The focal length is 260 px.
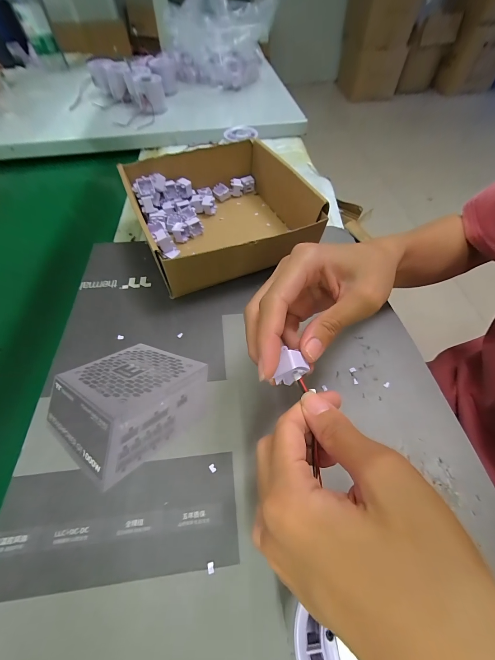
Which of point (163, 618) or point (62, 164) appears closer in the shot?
point (163, 618)

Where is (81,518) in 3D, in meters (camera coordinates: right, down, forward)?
(-0.119, 0.136, 0.188)

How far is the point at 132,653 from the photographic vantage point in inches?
6.08

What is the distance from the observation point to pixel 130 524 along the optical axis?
0.613 feet

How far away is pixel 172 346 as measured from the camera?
26.9 centimetres

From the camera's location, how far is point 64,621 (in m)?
0.158

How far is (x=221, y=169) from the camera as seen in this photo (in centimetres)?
40.8

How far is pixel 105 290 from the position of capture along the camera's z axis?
31.6 centimetres

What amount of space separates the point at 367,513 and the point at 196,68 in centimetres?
93.4

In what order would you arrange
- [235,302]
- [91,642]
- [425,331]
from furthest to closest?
[425,331] > [235,302] > [91,642]

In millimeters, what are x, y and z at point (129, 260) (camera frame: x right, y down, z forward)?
(-154, -91, 341)

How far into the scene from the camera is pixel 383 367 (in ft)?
0.841

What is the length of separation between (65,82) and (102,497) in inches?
47.38

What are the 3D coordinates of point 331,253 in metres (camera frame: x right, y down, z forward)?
(0.057, -0.051, 0.176)

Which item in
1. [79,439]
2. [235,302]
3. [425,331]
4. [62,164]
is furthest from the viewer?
[425,331]

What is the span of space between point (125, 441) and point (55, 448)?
2.17 inches

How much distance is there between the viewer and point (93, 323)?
288 mm

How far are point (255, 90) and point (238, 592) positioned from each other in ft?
3.090

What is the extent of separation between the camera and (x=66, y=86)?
833 mm

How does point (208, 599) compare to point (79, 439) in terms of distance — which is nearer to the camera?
point (208, 599)

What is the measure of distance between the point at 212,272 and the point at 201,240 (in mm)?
104

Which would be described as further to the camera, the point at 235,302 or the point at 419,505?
the point at 235,302

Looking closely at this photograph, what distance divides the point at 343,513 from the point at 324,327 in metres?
0.102
